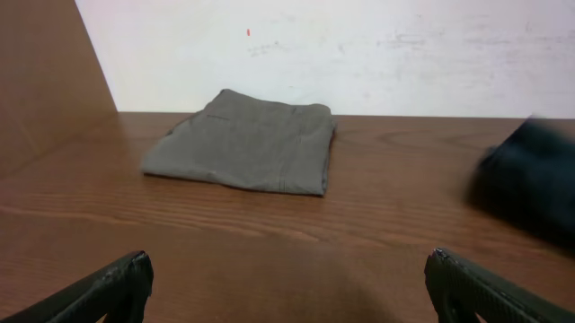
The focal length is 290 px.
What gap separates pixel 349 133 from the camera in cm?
53.7

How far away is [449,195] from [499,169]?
0.226 ft

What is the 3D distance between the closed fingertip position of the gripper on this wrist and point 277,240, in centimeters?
23.6

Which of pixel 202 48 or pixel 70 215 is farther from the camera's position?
pixel 202 48

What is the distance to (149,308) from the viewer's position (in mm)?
264

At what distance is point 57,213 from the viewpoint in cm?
38.5

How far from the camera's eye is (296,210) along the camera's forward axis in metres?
0.36

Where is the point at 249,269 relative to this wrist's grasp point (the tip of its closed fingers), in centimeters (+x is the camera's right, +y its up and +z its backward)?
(-4.0, -7.5, -19.9)

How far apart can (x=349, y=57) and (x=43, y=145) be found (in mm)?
590

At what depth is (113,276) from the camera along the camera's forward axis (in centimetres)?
7.5

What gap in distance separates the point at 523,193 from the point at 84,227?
50.6 cm

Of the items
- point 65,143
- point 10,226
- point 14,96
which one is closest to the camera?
point 10,226

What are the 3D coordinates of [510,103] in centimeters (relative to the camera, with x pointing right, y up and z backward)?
(41.2, 11.0, -53.7)

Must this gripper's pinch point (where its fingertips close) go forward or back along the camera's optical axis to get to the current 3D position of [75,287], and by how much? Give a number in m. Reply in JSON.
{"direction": "back", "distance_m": 0.029}

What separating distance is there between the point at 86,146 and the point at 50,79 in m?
0.14

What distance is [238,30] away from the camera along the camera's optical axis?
555 mm

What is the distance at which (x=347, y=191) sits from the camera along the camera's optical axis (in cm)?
39.3

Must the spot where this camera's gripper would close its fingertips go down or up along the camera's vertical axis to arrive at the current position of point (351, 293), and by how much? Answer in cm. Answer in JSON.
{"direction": "down", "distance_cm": 8.7}

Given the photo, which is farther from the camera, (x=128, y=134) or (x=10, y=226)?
(x=128, y=134)

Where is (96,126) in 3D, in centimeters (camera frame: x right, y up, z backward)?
(-42.3, 8.0, -63.3)

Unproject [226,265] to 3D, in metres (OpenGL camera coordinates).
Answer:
(-0.065, -0.106, -0.300)

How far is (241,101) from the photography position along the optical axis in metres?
0.57

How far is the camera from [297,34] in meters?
0.54

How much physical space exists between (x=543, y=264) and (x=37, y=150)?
75.5 cm

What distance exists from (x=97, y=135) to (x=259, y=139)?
36.6 centimetres

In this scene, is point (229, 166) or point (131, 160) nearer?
point (229, 166)

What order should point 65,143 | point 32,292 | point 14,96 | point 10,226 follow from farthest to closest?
point 65,143, point 14,96, point 10,226, point 32,292
